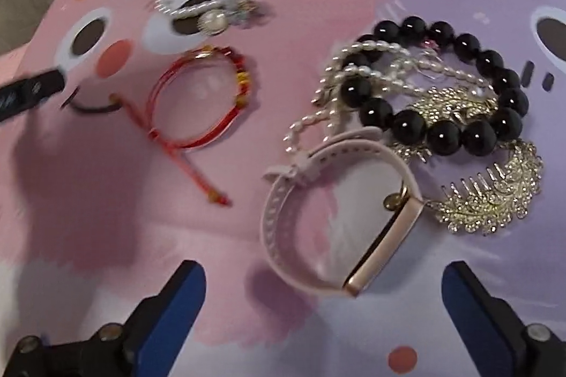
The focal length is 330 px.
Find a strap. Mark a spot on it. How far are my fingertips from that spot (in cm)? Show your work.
Where the fingertips would meet: pixel (326, 263), depth ≈ 12.9 cm
Strap: pixel (350, 146), depth ≈ 13.4 cm
Ahead = object depth - fingertip depth = 13.4 - 12.9 = 0.5 cm
Right of the fingertips ≈ 1.0 cm
Down from the fingertips ≈ -4.8 cm
Total distance = √(ahead² + right² + down²) = √(0.5² + 1.0² + (-4.8)²) = 4.9 cm
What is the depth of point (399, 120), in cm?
13.1
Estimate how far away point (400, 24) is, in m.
0.16
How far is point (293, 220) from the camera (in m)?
0.14
